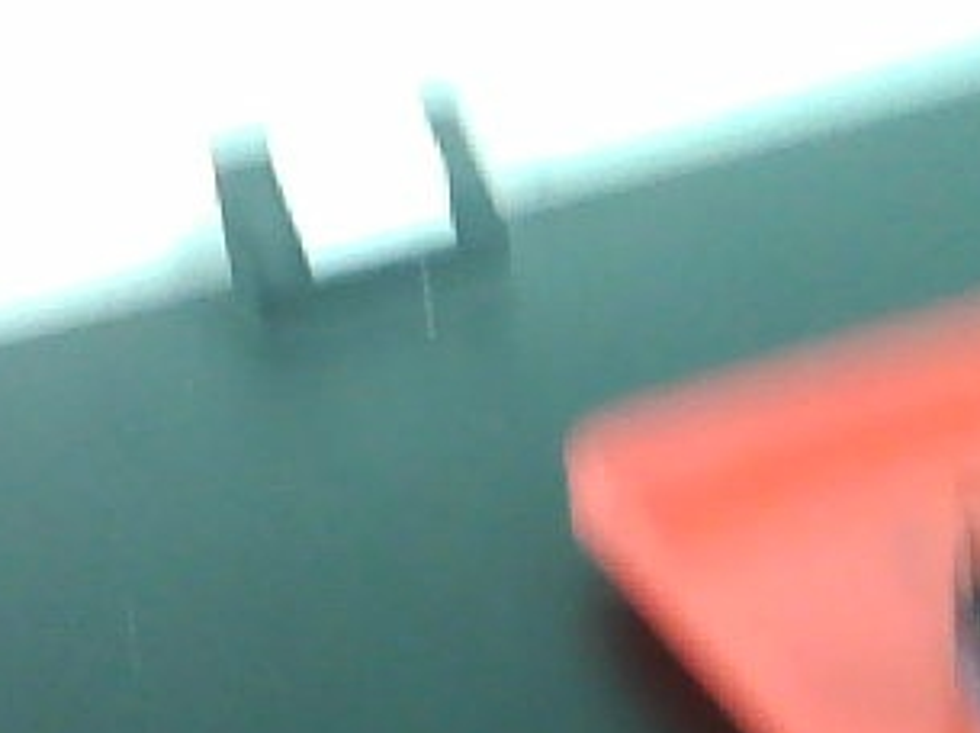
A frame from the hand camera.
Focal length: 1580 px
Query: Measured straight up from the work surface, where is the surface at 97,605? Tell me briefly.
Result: It's 0.0 centimetres up.
